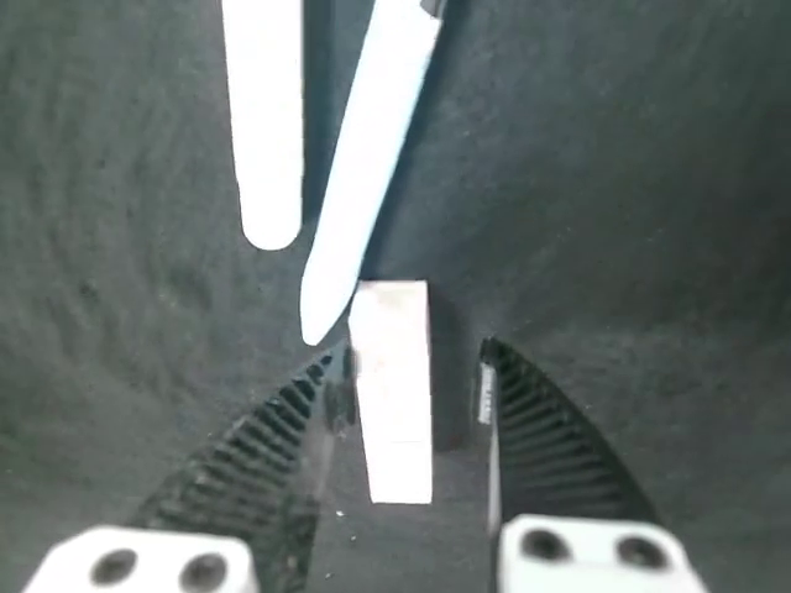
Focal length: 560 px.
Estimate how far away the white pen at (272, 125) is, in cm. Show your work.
Real size ≈ 1.3 cm
Edge pixels: (231, 125), (303, 125)
Size in the image = 303 - 231 = 72 px
Depth = focal length · real size / size in the image = 560 · 1.3 / 72 = 10.1 cm
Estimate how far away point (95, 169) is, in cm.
11.8
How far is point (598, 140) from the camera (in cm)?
10.5
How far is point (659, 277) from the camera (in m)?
0.12
